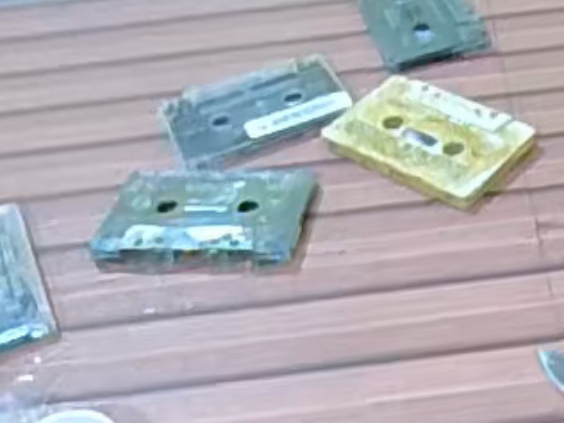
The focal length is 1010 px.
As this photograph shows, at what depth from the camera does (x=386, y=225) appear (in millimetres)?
490

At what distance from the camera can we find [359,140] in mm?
535

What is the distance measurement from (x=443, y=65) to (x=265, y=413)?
0.258m

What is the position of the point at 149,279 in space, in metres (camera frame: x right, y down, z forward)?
(-0.061, 0.032, 0.499)

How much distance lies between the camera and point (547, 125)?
1.739 ft

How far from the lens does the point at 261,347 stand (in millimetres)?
449

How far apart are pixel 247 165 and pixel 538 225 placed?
0.523 ft

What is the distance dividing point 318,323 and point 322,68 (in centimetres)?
19.8

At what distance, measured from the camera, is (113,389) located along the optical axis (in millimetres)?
449

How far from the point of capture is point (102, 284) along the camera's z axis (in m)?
0.500

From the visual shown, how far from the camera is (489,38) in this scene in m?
0.603

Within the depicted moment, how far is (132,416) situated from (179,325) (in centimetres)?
5.4

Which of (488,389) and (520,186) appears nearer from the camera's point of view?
(488,389)

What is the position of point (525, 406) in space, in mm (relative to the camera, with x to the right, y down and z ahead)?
(96, 77, 390)

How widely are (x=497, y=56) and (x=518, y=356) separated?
0.237 m

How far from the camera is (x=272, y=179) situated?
52.8cm

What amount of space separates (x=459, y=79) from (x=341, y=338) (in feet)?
0.658

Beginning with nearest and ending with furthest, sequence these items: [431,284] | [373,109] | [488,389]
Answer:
[488,389] < [431,284] < [373,109]

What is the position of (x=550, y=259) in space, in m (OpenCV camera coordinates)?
(0.123, 0.022, 0.451)

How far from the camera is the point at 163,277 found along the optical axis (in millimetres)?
497

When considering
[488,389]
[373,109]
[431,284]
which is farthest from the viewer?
[373,109]
